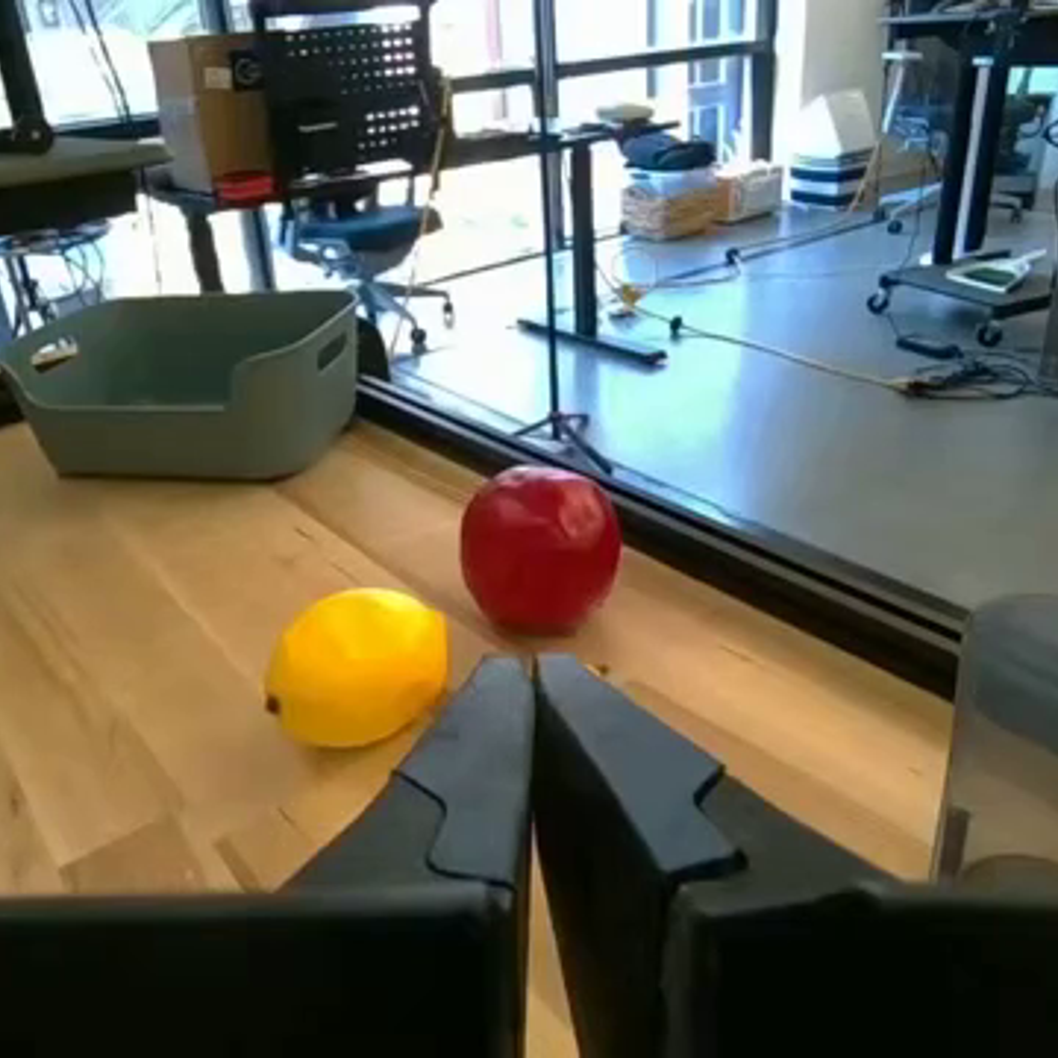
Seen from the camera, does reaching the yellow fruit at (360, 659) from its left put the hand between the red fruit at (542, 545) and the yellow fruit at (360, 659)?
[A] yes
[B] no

[B] no

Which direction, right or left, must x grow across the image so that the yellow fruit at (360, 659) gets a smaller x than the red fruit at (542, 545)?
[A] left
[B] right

[B] right

